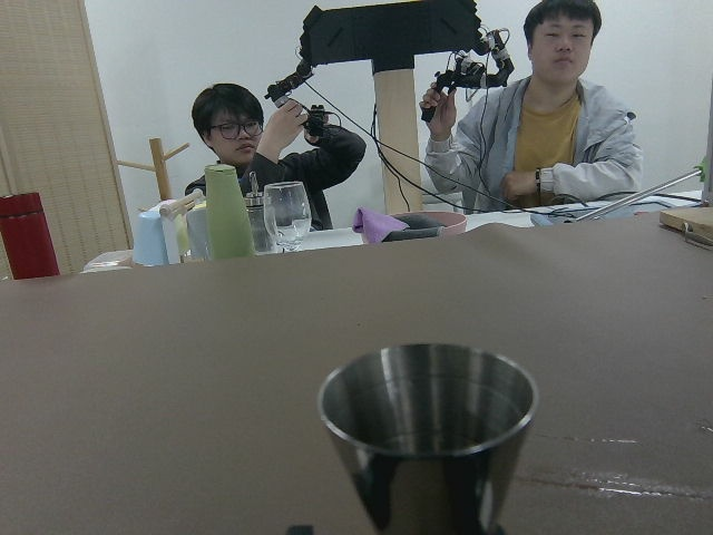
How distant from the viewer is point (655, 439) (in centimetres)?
27.2

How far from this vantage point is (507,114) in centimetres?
160.6

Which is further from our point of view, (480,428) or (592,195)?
(592,195)

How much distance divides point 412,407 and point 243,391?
0.855 feet

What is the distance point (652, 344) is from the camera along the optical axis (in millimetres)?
374

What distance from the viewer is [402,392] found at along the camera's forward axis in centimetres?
13.3

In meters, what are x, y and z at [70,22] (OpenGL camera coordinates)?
(-1.038, 0.898, -1.866)

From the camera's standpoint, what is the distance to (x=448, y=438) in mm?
130

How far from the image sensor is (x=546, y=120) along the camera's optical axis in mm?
1551

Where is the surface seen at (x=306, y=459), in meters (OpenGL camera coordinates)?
(-0.028, -0.105, -0.287)

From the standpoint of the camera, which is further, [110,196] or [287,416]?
[110,196]

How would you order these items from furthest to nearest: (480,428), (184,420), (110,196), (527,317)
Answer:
(110,196) → (527,317) → (184,420) → (480,428)

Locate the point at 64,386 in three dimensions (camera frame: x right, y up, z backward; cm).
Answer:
(-23.1, -9.1, -40.8)

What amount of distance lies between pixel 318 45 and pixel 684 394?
3.776ft

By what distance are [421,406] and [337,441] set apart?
0.034m

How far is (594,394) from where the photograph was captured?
0.320 metres

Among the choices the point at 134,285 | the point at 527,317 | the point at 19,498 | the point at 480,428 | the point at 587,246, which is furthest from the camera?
the point at 134,285

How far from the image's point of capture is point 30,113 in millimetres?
1784

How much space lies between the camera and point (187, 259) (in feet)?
2.962

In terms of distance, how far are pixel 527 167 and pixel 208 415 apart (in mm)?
1465

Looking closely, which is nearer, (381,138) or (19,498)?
(19,498)

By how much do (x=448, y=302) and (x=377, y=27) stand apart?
0.953 m

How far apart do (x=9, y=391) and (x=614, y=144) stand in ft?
4.971
